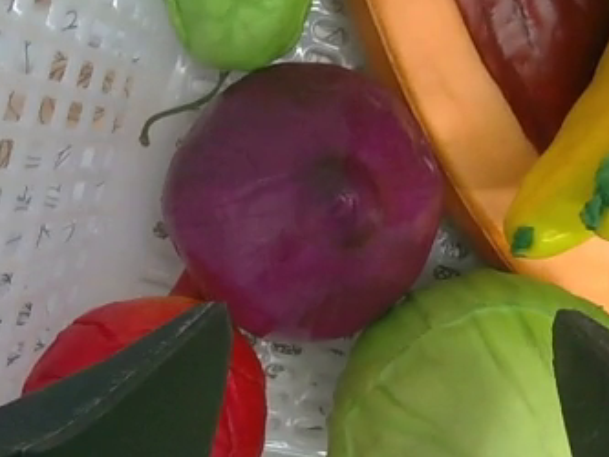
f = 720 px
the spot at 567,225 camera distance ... 0.169 metres.
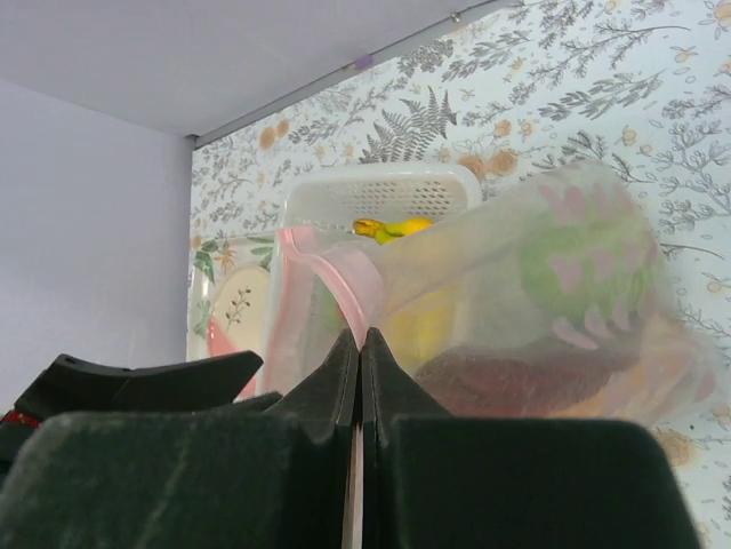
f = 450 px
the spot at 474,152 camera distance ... 0.508 metres.
